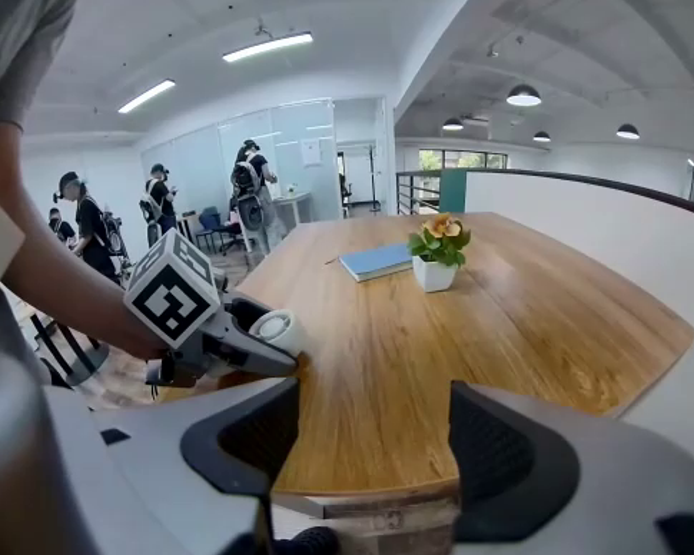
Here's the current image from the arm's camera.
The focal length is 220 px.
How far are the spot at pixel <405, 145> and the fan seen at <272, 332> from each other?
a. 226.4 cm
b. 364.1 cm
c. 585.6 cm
c
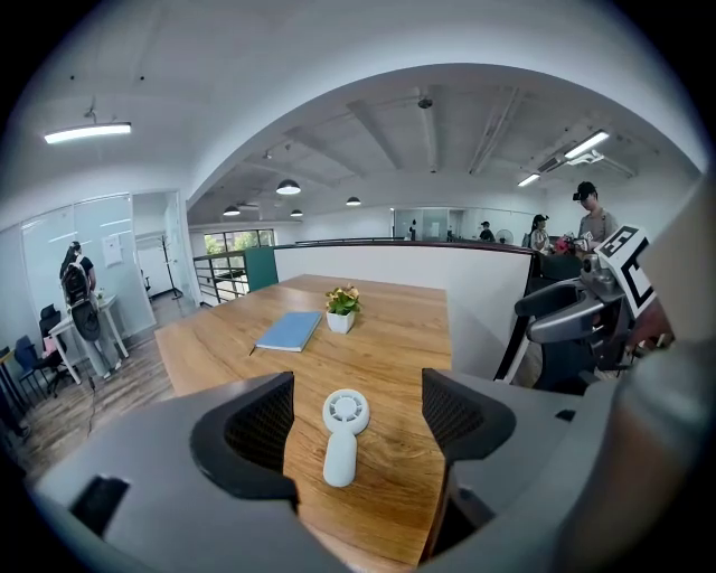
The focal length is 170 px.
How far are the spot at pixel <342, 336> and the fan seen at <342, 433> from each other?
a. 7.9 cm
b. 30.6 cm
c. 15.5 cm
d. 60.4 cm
b
